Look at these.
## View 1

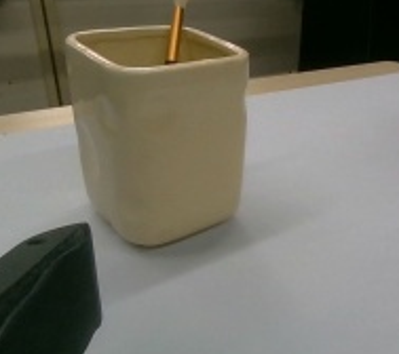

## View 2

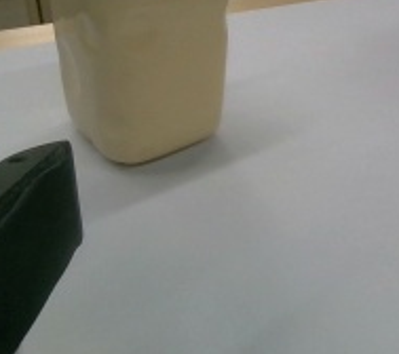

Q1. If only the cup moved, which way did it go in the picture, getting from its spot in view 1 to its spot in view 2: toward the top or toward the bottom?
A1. toward the top

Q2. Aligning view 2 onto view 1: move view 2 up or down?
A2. down

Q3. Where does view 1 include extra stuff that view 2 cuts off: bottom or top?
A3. top

